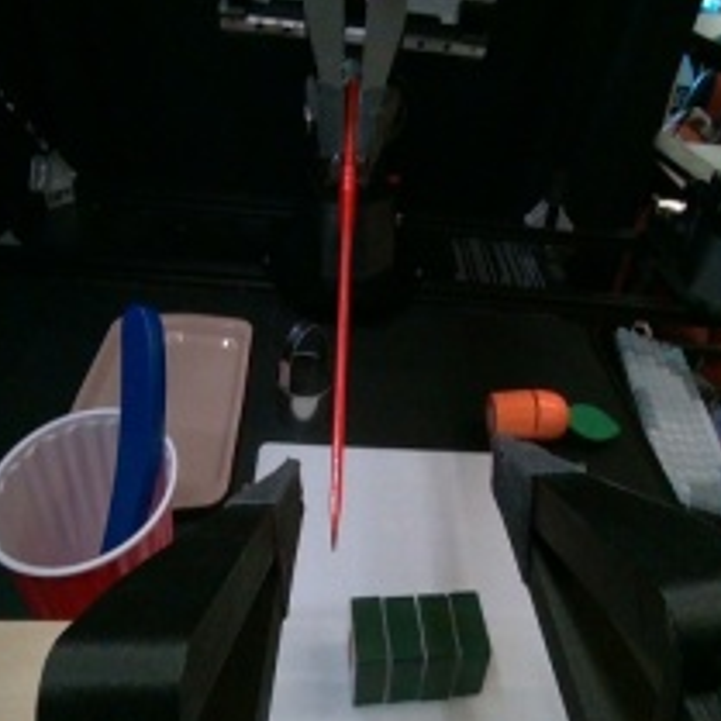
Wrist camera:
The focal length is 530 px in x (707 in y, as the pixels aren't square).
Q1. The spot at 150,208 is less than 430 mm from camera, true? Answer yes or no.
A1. No.

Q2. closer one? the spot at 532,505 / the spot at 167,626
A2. The spot at 167,626.

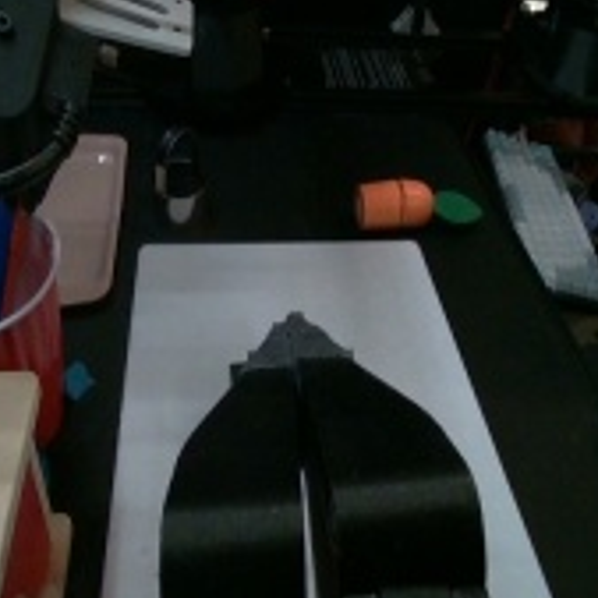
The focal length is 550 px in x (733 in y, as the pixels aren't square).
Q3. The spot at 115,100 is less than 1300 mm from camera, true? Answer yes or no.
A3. Yes.

